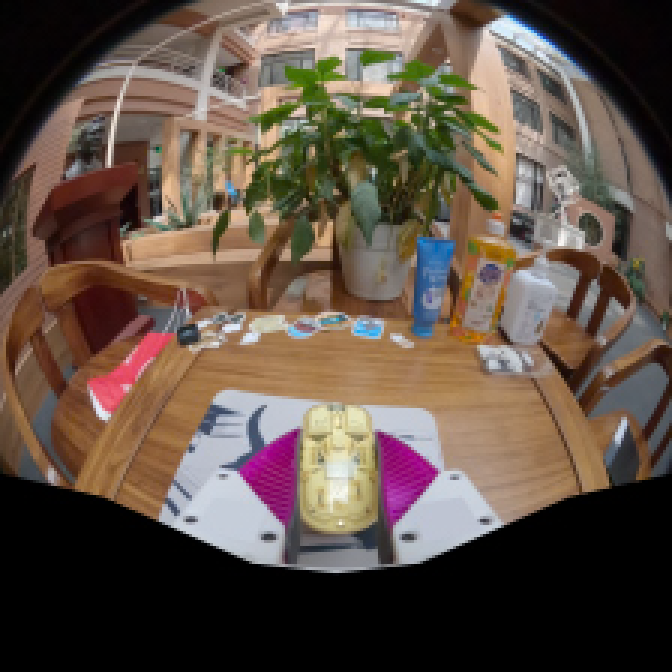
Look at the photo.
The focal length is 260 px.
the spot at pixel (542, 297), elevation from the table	10.2 centimeters
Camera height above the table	23.2 centimeters
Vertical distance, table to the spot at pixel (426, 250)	14.1 centimeters
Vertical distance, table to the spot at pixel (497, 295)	9.3 centimeters
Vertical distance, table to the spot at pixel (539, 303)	9.2 centimeters
